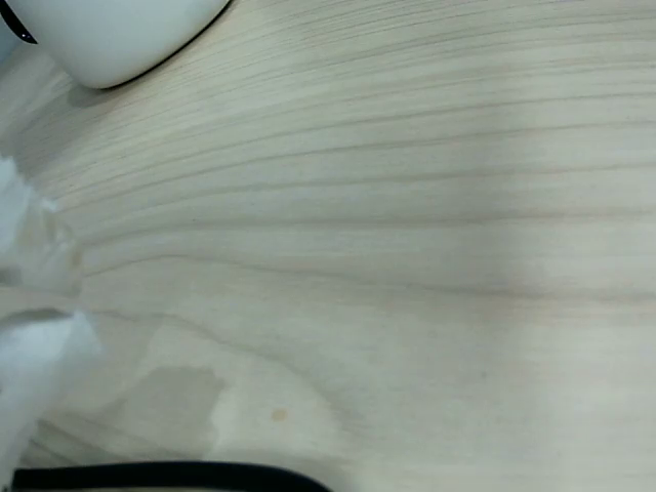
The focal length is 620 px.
[request] Guess how far the point at [79, 164] is from the lens.
[reply] 0.16 m
[request] Of the point at [358, 317] and the point at [320, 137], which lies nearer to the camera?
[reply] the point at [358, 317]
[request] Tell me if the point at [291, 447] is farther away than the point at [375, 138]. Return a boolean.
[reply] false
[request] Please estimate how far the point at [583, 411] lies from the point at [291, 447].
[reply] 0.04 m
[request] How far does the point at [79, 164] sit from the point at [320, 137]?
[reply] 0.09 m
